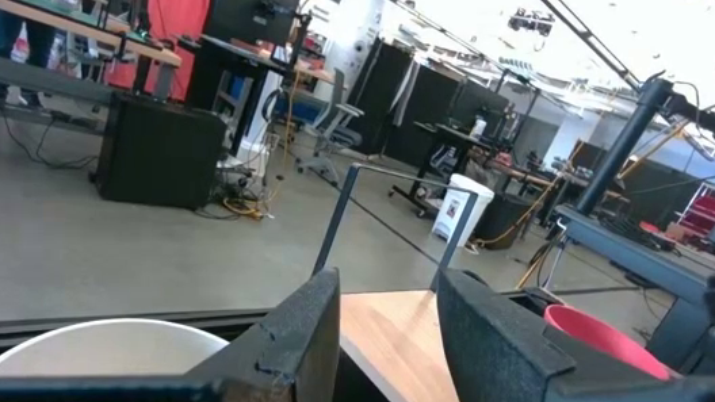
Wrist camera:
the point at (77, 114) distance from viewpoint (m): 2.83
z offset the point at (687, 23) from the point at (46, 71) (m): 2.31
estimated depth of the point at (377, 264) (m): 3.45
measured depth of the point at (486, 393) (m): 0.08
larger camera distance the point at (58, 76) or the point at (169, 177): point at (169, 177)
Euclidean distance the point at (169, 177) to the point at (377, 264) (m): 1.64
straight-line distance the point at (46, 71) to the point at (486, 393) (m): 2.98
